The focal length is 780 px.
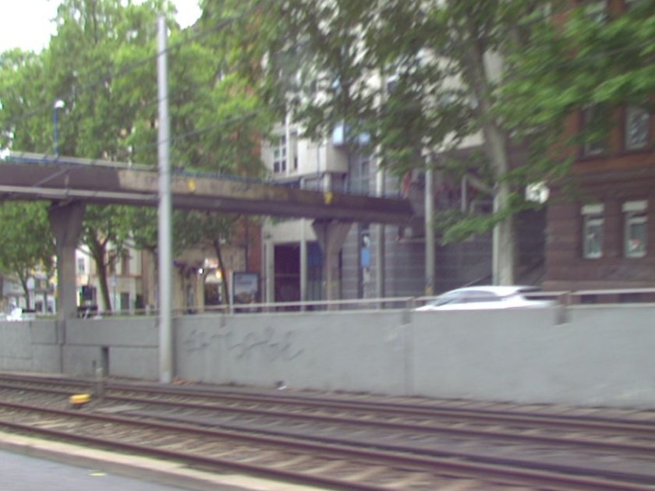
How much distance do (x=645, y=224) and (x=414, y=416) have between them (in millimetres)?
17864

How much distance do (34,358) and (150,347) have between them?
9287 millimetres

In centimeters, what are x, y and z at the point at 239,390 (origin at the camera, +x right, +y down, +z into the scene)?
(-211, 343, 1870)

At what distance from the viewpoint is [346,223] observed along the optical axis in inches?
1356

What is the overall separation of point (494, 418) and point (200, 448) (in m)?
4.82

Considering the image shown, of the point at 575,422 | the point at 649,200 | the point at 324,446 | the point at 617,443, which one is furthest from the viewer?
the point at 649,200

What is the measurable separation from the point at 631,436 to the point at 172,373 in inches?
567

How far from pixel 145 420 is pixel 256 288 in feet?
70.6

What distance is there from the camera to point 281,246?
48.3 meters

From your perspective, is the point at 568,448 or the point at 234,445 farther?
the point at 234,445

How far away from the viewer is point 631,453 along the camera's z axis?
8559 millimetres

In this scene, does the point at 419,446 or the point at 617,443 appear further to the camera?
the point at 419,446

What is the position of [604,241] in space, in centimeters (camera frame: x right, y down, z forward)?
(1022, -11, 2840)

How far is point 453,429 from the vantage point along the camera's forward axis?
38.7 feet

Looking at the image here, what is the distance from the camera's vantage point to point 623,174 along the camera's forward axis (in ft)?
91.2

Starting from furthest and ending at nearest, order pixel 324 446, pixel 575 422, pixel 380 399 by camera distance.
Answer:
pixel 380 399
pixel 575 422
pixel 324 446

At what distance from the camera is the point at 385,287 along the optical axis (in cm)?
4004

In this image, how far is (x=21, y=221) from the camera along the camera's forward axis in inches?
2070

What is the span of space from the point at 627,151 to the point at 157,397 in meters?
18.5

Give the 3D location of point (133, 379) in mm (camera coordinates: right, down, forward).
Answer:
(-5921, 4034, 23808)

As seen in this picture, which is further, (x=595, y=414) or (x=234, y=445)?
(x=595, y=414)

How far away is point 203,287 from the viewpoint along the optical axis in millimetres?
55211

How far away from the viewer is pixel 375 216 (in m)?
34.7
